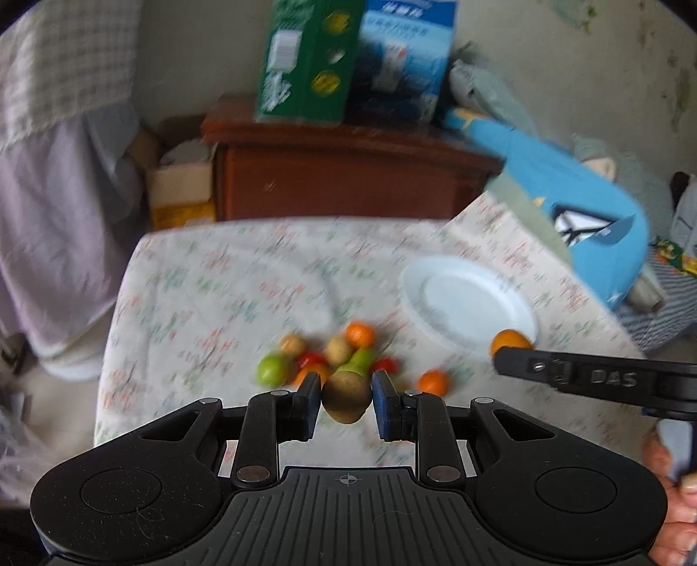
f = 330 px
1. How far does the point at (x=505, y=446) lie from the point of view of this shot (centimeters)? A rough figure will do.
7 centimeters
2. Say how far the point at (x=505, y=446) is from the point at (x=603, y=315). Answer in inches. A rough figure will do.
17 inches
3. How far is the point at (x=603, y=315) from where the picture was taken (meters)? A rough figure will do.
0.36 meters
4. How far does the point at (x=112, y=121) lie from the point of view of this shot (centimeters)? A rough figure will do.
38 centimeters
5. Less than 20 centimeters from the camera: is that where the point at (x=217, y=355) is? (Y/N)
N
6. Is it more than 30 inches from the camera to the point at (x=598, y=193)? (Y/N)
N
